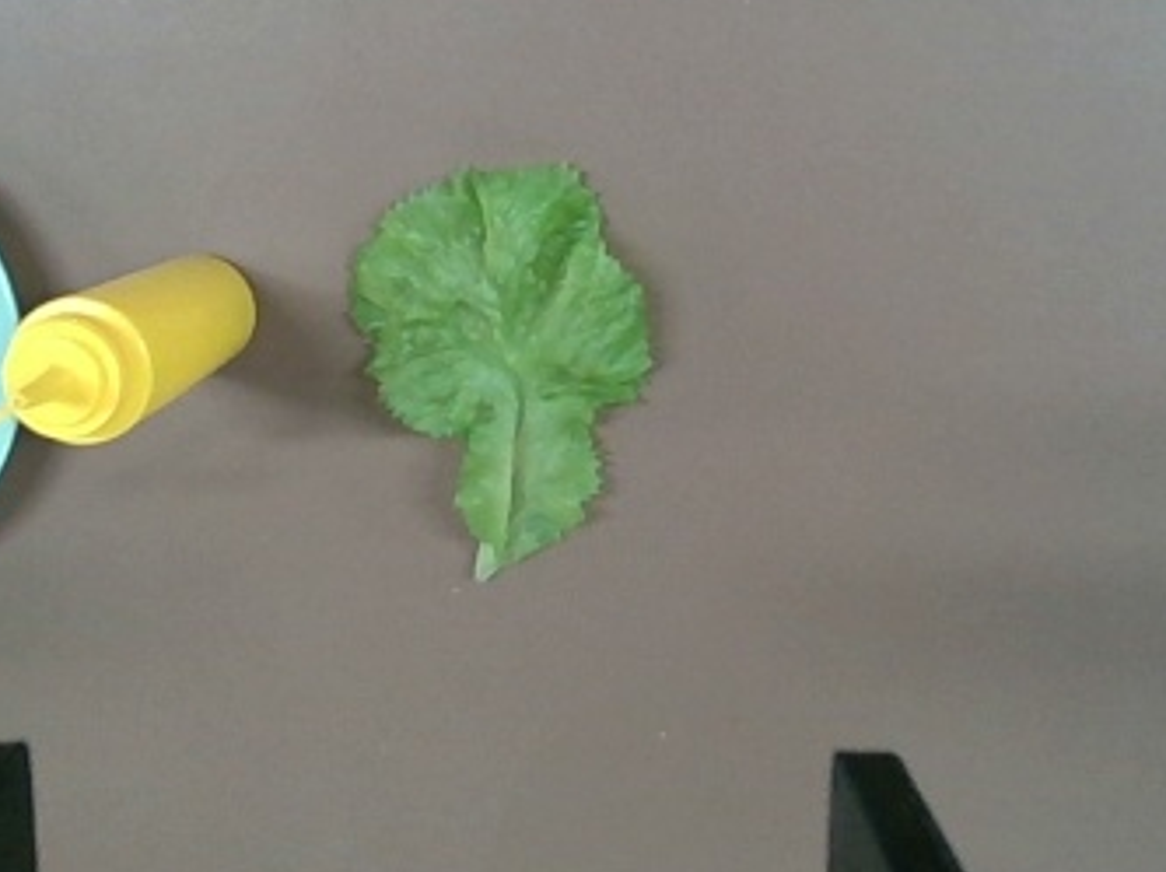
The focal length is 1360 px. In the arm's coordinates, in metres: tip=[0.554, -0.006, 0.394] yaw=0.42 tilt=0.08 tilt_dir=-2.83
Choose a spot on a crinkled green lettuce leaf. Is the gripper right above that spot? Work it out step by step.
Crinkled green lettuce leaf: pixel (509, 341)
Spot straight below the gripper: (573, 337)
Error right in the image ≈ -0.026 m
Error up in the image ≈ -0.002 m
Image right, in the arm's axes = (cos(yaw), sin(yaw)) = (cos(0.42), sin(0.42)) = (0.913, 0.408)
Image up, in the arm's axes = (-sin(yaw), cos(yaw)) = (-0.408, 0.913)
Move = error right × image right + error up × image up = -0.026 × (0.913, 0.408) + (-0.002) × (-0.408, 0.913) = (-0.023, -0.012) m
Goal = tip + move = (0.554, -0.006) + (-0.023, -0.012) = (0.531, -0.018) m
Distance to move = √((-0.023)² + (-0.012)²) = 0.026 m
Lined up (within 0.02 m)? 0.026 ≥ 0.02, so no
